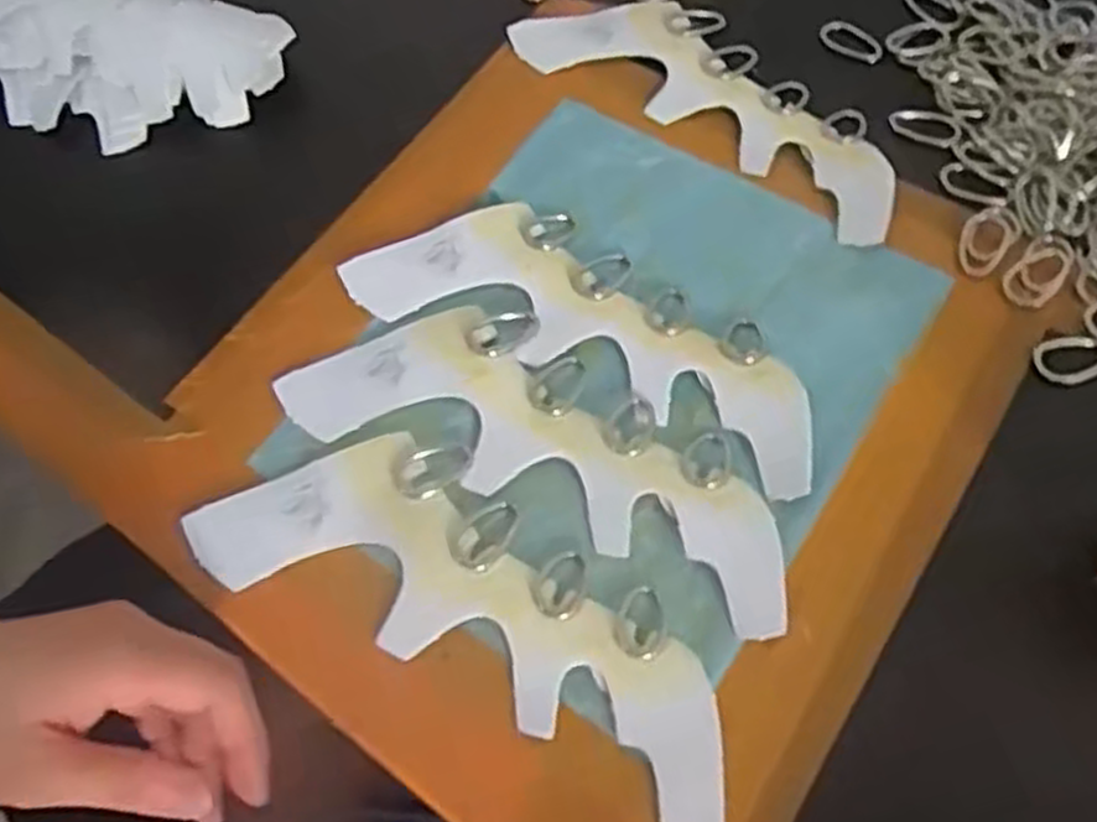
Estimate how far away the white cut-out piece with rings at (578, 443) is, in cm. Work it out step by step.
Edges: (275, 381), (788, 623)
Physical span ≈ 23.8 cm
Span in pixels = √((788 - 275)² + (623 - 381)²) = 567 px
Focal length ≈ 960 px
Depth = focal length · physical span / span in pixels = 960 · 23.8 / 567 = 40.3 cm
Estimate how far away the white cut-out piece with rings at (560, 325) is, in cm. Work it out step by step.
Edges: (336, 268), (812, 485)
Physical span ≈ 23.4 cm
Span in pixels = √((812 - 336)² + (485 - 268)²) = 523 px
Depth = focal length · physical span / span in pixels = 960 · 23.4 / 523 = 43.0 cm
